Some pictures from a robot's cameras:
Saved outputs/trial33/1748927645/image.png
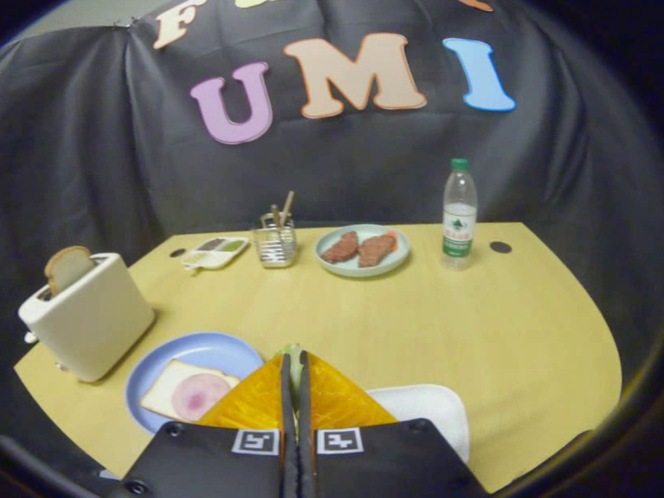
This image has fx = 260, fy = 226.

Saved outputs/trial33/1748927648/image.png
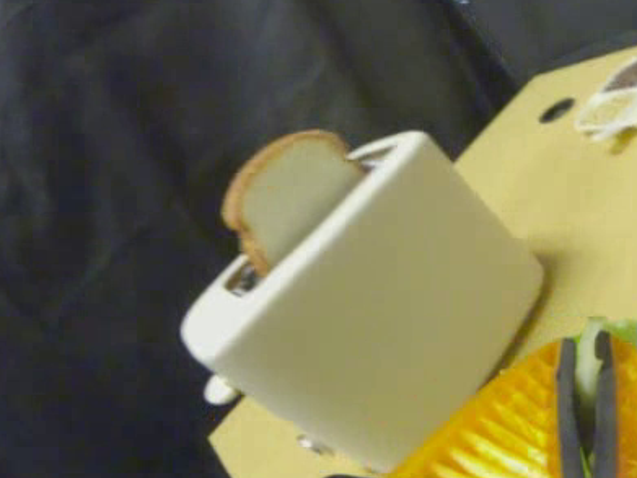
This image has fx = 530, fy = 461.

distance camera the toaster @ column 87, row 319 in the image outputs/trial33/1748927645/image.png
approx. 9.8 inches
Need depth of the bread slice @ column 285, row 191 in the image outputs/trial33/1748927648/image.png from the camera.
approx. 12.2 inches
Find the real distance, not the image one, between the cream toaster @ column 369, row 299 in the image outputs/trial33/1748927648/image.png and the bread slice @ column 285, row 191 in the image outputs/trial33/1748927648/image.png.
approx. 3.2 inches
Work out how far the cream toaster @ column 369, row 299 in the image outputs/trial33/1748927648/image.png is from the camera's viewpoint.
approx. 12.0 inches
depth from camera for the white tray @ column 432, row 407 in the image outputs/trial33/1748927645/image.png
approx. 8.6 inches
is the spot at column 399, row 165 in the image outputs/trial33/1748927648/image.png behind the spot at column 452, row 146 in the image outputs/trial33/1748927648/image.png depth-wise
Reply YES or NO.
NO
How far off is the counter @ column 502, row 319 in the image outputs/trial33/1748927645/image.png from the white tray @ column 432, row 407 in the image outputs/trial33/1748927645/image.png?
approx. 8.2 inches
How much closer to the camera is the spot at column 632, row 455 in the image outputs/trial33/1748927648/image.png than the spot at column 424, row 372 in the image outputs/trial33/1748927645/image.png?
7.9 inches
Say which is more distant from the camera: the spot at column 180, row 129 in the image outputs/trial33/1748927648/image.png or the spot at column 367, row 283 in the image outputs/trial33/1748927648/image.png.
the spot at column 180, row 129 in the image outputs/trial33/1748927648/image.png
